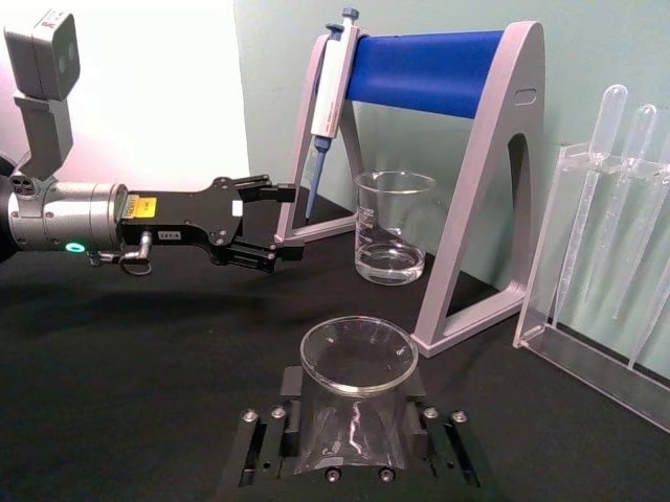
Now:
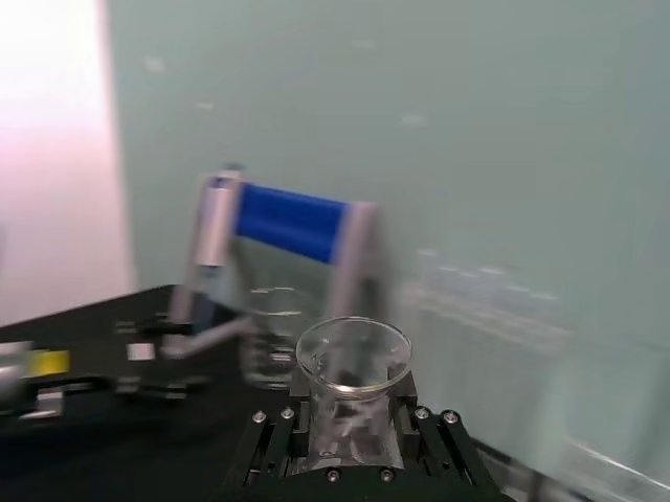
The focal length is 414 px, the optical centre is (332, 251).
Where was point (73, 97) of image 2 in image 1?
out of view
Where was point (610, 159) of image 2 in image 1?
out of view
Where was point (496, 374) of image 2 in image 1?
out of view
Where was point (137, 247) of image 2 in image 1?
[256, 149]
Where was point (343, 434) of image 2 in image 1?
moved
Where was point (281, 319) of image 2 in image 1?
[397, 199]
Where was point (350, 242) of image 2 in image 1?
[499, 76]
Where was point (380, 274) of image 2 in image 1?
[536, 133]
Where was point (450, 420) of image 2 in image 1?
on the gripper
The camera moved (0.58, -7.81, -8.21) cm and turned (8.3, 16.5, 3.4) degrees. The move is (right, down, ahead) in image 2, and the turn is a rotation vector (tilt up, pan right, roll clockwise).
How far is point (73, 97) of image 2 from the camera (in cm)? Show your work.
Match in image 1: out of view, so can't triangulate
Depth ≈ 88.3 cm
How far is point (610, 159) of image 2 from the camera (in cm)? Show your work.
Match in image 1: out of view, so can't triangulate
Depth ≈ 34.7 cm
